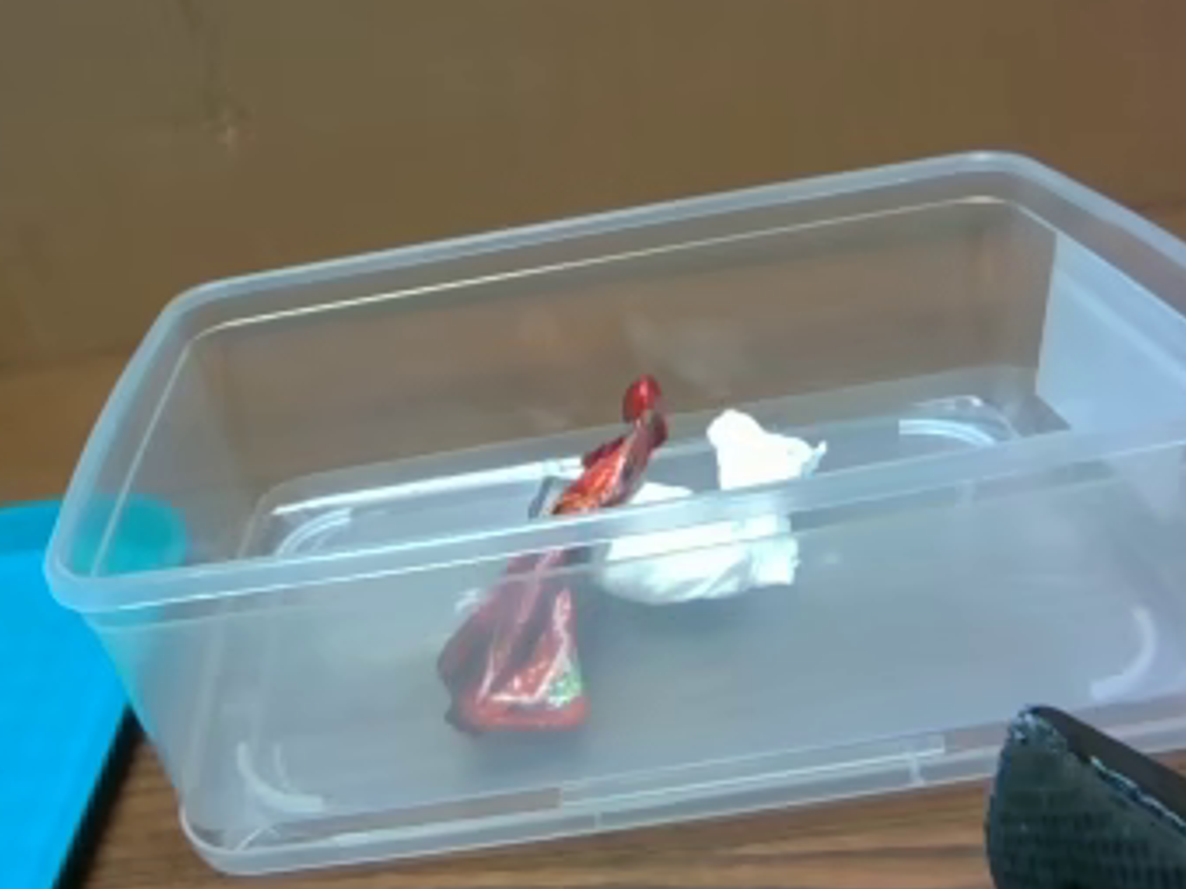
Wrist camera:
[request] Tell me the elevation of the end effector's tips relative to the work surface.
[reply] 182 millimetres
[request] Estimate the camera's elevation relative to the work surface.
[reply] 254 millimetres
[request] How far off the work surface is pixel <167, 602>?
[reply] 100 millimetres
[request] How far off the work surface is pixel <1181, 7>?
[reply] 100 millimetres
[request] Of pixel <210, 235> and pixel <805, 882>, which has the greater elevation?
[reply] pixel <210, 235>
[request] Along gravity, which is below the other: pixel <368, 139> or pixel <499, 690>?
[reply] pixel <499, 690>
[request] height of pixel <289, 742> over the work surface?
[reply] 44 millimetres
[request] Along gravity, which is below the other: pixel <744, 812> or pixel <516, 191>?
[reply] pixel <744, 812>
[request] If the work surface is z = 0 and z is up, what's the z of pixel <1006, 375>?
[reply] 23 millimetres
